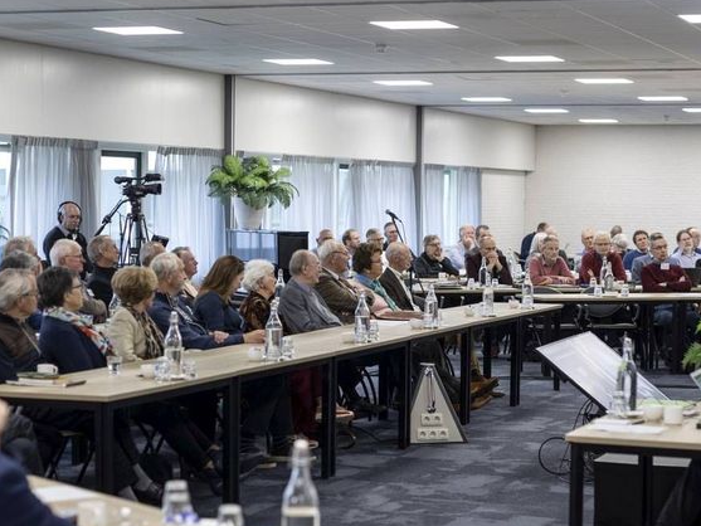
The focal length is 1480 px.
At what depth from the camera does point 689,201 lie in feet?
89.2

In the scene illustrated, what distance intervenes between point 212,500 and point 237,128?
35.6ft

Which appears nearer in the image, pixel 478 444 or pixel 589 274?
pixel 478 444

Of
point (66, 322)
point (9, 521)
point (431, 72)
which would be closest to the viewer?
point (9, 521)

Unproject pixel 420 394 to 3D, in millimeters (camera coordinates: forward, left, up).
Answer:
(9864, -472, -881)

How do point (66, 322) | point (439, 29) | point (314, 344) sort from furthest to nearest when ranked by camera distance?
point (439, 29) → point (314, 344) → point (66, 322)

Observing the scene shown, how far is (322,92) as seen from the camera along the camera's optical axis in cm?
2036

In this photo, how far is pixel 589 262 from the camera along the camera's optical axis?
601 inches

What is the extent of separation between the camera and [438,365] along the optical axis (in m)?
10.8

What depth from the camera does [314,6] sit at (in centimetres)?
1209

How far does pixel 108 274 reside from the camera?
10467 millimetres

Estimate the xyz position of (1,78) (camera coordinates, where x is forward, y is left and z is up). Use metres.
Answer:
(14.28, 3.33, 1.76)

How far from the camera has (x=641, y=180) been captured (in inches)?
1086

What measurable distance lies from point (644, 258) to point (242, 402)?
8.01 meters

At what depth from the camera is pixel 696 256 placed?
1906 centimetres

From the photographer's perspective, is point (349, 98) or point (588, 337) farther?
point (349, 98)

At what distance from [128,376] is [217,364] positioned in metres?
0.73

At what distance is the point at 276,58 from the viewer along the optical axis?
16099mm

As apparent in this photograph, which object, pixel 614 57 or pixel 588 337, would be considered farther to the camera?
pixel 614 57

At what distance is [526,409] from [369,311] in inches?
83.3

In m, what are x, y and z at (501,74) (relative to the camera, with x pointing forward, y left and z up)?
(17.88, -1.83, 2.28)

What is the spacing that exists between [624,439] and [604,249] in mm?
10453

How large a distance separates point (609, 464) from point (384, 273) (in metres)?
5.48
